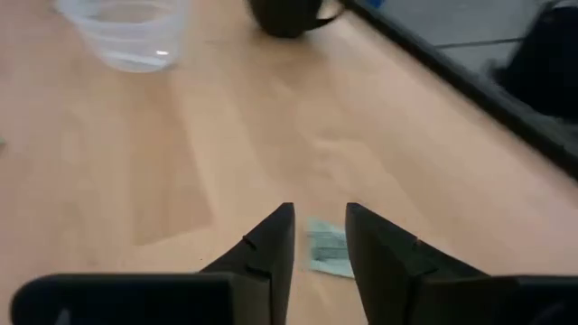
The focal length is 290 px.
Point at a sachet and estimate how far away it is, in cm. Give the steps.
Position in the image: (327, 248)
Edge pixels: (327, 221), (332, 274)
Apparent size = sqrt((332 - 327)**2 + (274 - 221)**2) = 53 px
Real size ~ 3.5 cm
Depth = focal length * real size / apparent size = 290 * 3.5 / 53 = 19.2 cm
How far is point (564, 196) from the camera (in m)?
0.241
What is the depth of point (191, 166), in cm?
22.1
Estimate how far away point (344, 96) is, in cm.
31.0
